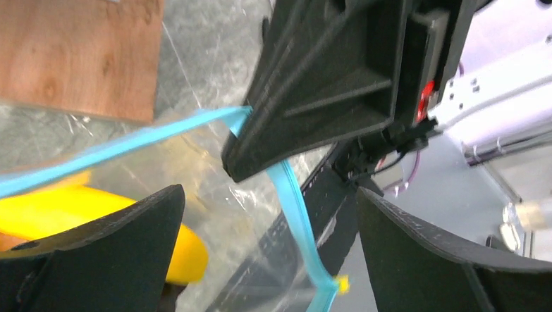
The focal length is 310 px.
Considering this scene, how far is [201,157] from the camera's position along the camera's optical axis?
0.408 metres

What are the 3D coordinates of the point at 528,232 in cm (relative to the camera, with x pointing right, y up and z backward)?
(62.8, -19.1, -73.5)

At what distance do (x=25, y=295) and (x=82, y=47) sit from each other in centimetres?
39.5

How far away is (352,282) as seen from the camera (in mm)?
451

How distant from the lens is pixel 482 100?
0.390 metres

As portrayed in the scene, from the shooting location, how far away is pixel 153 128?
0.390 m

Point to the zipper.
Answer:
[294,205]

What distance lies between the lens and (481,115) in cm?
69.4

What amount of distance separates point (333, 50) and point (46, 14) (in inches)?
15.86

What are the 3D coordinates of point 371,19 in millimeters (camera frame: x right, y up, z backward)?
(37, 53, -118)

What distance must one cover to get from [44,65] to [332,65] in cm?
36.3

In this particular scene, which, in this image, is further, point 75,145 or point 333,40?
point 75,145

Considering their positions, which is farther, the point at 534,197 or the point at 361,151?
the point at 534,197

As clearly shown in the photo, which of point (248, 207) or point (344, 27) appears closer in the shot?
point (344, 27)

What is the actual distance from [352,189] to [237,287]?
0.250m

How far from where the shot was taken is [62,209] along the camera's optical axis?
16.8 cm

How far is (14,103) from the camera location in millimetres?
322

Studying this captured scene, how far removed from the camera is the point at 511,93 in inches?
14.67
